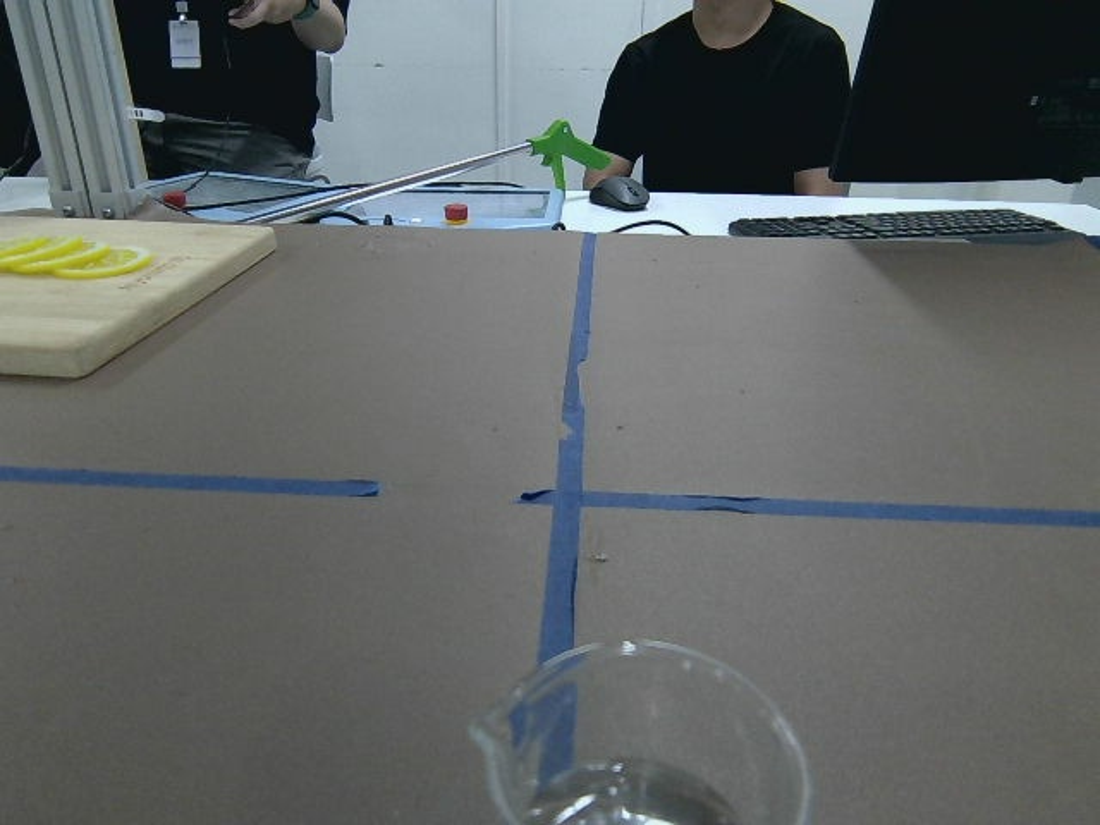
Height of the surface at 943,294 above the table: 0.0 cm
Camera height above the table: 16.7 cm
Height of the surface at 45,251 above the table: 2.8 cm
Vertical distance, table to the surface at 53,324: 1.7 cm
